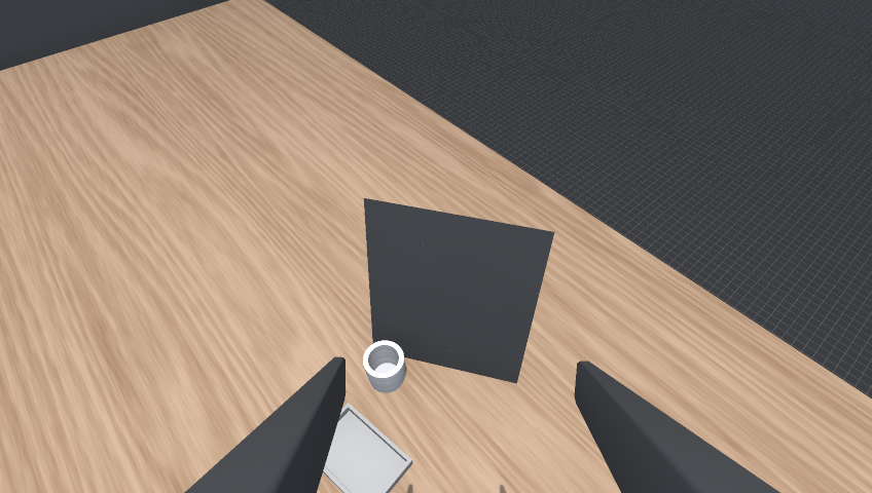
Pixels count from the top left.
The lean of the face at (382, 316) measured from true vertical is 11°.
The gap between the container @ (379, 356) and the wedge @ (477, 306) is 0.3 inches.
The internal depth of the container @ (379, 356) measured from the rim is 1.4 inches.
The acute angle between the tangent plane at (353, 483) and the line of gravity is 90°.
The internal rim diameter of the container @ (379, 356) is 1.2 inches.
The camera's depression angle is 50°.
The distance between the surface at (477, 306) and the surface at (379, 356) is 4.8 inches.
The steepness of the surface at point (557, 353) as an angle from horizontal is 0°.
